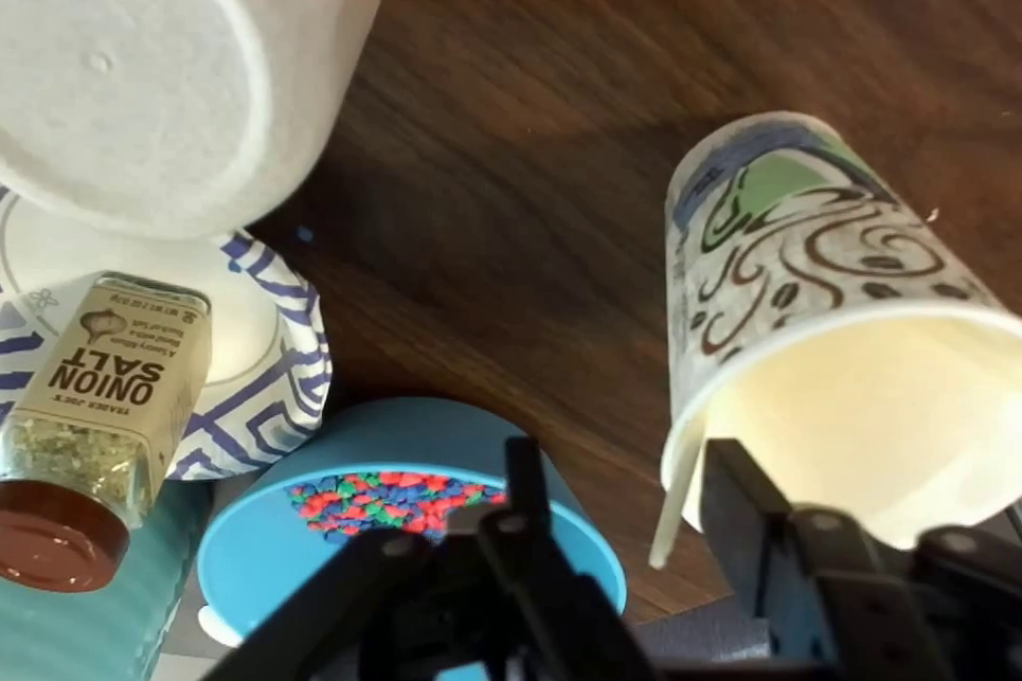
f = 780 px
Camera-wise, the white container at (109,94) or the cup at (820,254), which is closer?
white container

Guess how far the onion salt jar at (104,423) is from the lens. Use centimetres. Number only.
25.0

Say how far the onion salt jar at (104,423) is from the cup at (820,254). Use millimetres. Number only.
215

